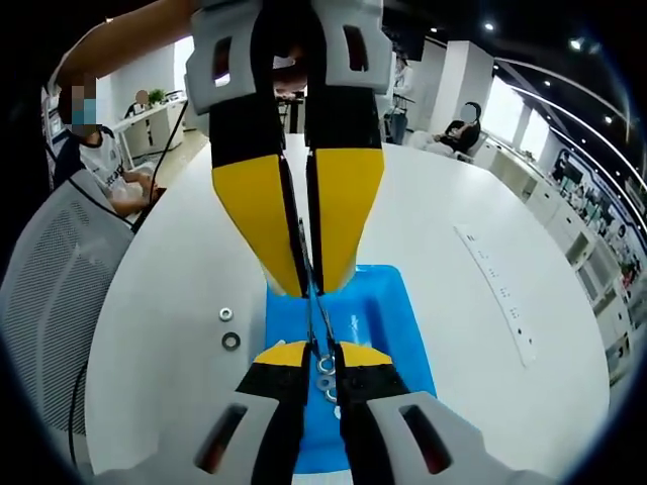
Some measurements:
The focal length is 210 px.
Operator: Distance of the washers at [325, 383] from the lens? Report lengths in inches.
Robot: About 6.3 in
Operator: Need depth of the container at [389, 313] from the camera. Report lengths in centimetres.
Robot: About 19.5 cm
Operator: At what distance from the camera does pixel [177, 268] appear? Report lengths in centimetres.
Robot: About 22.4 cm
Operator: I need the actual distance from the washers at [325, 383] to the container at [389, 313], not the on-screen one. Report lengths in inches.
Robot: About 3.6 in
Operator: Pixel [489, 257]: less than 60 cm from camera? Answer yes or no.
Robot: Yes
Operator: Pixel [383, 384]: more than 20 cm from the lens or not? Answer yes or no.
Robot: No
